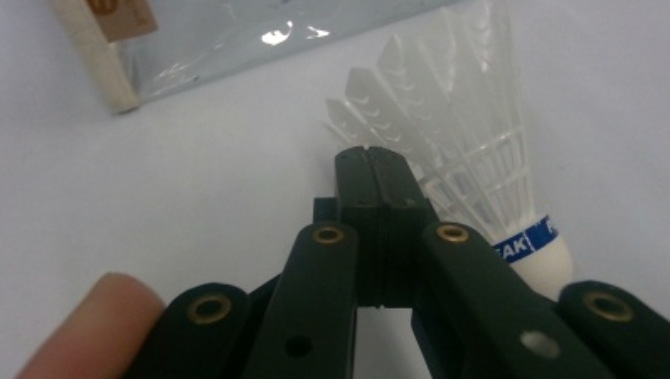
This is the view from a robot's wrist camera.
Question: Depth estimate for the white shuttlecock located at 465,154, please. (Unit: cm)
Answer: 11.8 cm or so.

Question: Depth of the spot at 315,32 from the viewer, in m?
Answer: 0.168 m, roughly.

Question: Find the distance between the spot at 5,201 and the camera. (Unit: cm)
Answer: 13.6 cm from the camera.

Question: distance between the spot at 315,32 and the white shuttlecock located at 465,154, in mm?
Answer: Around 94 mm, point to point.

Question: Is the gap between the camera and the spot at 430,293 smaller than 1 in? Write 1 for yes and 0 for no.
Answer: 0

